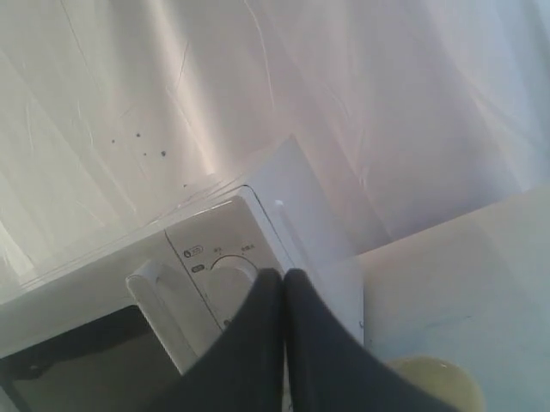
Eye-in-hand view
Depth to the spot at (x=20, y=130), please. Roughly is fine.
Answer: 89 cm
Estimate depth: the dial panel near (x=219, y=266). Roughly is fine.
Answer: 37 cm
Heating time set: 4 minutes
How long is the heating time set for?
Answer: The heating time is set for 4 minutes.
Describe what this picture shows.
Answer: A white microwave-like appliance with a handle and a round knob sits tilted in view on a pale surface, with a sheer whitish sheet behind it, a dark blurry shape in front and a round yellowish object at the lower right.
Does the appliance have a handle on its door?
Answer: Yes, it does.
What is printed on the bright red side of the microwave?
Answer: The microwave's side is white, not red.
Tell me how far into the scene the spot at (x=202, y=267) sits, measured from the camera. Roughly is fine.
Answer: 38 cm
